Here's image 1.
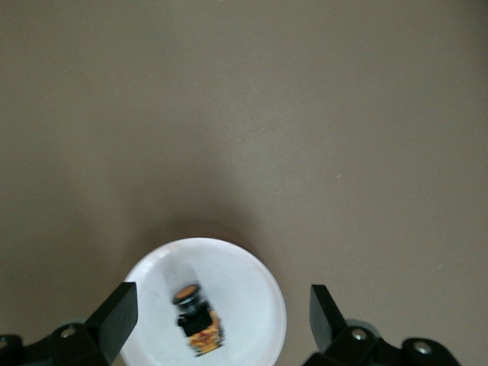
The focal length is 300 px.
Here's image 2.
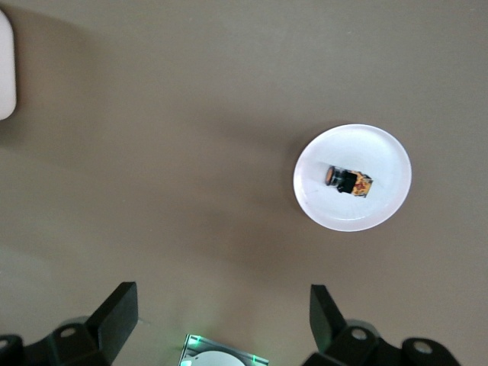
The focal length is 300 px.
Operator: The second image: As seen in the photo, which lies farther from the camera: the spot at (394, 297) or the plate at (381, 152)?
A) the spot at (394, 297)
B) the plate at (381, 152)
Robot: A)
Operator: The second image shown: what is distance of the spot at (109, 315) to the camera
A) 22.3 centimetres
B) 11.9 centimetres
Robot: B)
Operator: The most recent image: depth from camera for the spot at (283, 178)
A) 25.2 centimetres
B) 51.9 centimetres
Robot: B)
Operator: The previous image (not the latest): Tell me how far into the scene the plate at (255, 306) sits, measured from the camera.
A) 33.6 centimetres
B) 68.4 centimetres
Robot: A)
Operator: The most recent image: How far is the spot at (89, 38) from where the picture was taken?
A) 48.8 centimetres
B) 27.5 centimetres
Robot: A)
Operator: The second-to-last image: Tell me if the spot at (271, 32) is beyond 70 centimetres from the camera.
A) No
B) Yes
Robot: A)
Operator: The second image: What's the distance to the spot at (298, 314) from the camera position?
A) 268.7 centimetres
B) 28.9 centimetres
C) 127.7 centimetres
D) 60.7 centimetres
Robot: D)
